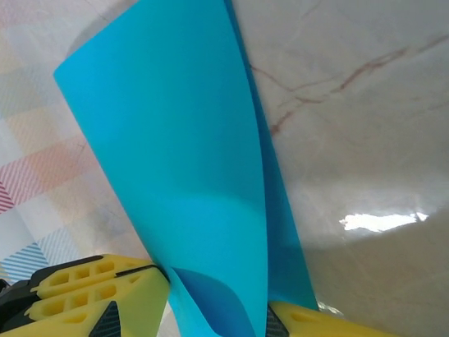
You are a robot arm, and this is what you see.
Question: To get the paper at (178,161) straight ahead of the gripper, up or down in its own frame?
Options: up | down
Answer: up

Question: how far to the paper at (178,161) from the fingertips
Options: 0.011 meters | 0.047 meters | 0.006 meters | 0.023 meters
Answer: 0.047 meters

